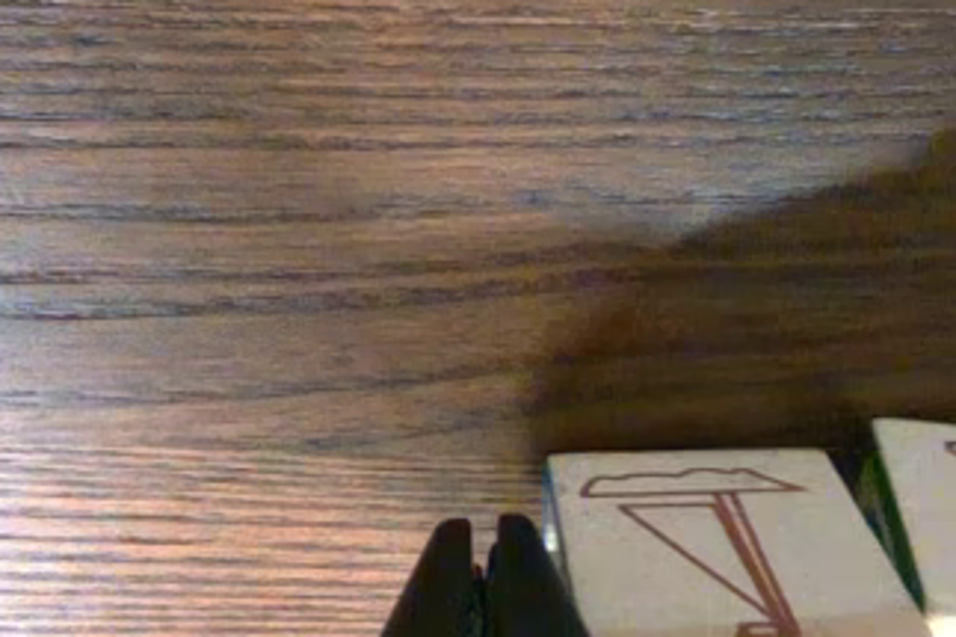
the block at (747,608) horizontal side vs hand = right
